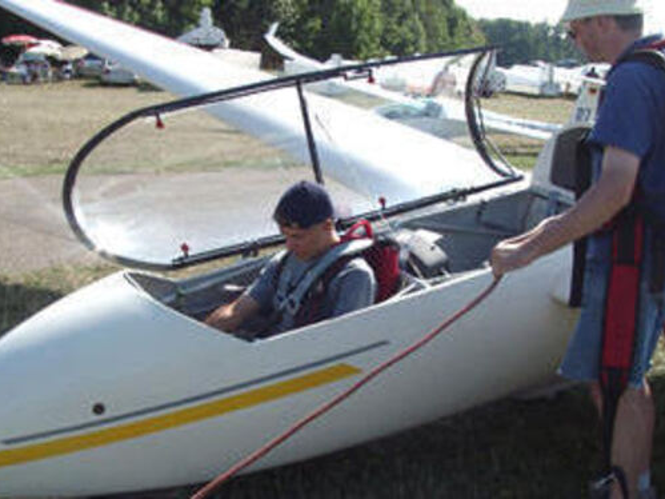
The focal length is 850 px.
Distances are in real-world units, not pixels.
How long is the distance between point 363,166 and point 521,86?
37.0 m

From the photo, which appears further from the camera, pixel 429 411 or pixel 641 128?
pixel 429 411

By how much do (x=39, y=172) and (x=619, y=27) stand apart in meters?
11.0

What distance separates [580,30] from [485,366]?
1.56 m

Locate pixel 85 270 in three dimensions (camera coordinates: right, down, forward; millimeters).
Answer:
(-2119, 178, 7298)

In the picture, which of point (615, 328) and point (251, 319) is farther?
point (251, 319)

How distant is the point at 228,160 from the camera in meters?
5.59

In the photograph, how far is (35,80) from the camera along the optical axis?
4087 cm

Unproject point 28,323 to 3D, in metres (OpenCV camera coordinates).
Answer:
(-1.28, 0.31, 3.57)

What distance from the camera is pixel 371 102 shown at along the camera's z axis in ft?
20.0

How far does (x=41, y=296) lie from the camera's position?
6463 millimetres

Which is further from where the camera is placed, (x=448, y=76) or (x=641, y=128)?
(x=448, y=76)

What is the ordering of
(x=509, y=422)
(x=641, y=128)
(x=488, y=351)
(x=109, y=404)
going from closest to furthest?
(x=641, y=128) < (x=109, y=404) < (x=488, y=351) < (x=509, y=422)

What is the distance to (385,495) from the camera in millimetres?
3782

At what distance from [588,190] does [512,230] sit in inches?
84.3

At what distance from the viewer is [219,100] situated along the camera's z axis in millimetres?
4188

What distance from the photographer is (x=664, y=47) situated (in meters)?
2.79

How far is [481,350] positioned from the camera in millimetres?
3744

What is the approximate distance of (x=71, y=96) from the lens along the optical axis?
3185 cm

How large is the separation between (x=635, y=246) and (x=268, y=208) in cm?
260

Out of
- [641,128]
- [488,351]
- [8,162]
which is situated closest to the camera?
[641,128]

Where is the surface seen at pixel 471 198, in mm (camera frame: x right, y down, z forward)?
(828, -307, 5126)

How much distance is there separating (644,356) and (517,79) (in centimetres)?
3943
